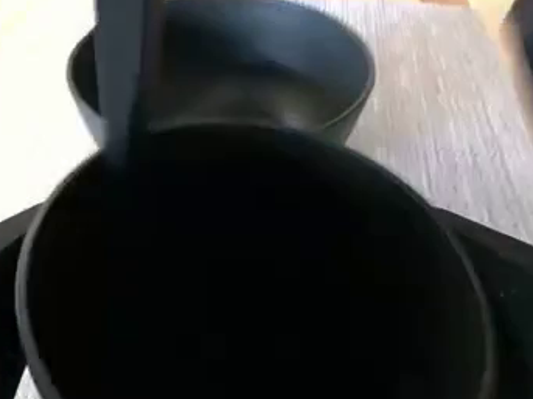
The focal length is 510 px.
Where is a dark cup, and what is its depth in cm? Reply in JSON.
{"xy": [250, 287], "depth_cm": 14.2}
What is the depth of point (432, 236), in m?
0.096
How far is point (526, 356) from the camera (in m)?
0.078
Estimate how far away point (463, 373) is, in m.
0.081
